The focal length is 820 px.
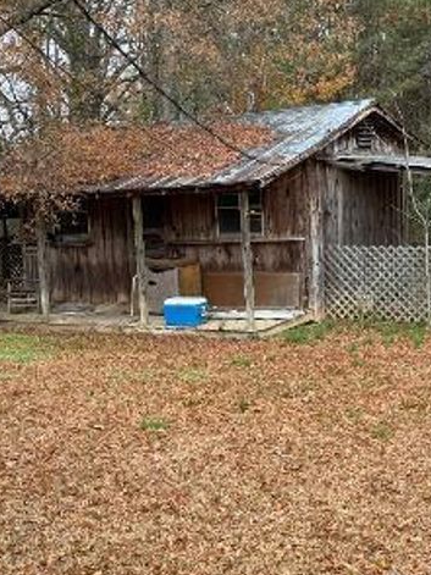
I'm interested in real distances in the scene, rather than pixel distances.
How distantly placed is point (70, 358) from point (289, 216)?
500 centimetres

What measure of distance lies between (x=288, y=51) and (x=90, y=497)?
1941cm

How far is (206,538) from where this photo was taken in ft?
16.8

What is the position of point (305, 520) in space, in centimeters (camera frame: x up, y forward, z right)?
(-153, 536, 59)

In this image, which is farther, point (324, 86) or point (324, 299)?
point (324, 86)

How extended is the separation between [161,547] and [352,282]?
9822 mm

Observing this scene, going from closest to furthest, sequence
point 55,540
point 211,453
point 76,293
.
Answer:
point 55,540
point 211,453
point 76,293

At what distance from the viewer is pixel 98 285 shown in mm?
16317

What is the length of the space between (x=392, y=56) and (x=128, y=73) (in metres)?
7.52

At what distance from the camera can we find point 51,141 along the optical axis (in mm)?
14800

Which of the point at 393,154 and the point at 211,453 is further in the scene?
the point at 393,154

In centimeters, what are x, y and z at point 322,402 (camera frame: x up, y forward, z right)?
(-121, 861, 113)

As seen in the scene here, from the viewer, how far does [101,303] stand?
16.3 metres

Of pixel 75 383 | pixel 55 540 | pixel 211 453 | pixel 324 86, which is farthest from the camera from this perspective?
pixel 324 86

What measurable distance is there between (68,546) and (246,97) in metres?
21.0

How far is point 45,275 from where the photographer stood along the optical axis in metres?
15.1

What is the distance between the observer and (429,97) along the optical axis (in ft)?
76.2

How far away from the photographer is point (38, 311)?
632 inches

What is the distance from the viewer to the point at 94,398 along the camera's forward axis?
903 centimetres

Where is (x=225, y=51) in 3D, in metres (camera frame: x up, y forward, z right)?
(5.98, 20.75, 0.25)

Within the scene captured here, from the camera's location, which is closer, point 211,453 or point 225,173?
point 211,453

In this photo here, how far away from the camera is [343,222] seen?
15.4 m

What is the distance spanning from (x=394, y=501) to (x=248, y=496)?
3.38 ft
